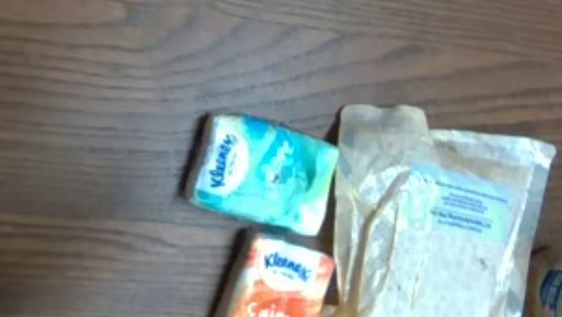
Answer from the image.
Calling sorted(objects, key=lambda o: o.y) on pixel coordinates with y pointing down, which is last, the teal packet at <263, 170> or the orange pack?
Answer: The orange pack
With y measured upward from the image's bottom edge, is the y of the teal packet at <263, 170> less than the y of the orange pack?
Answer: No
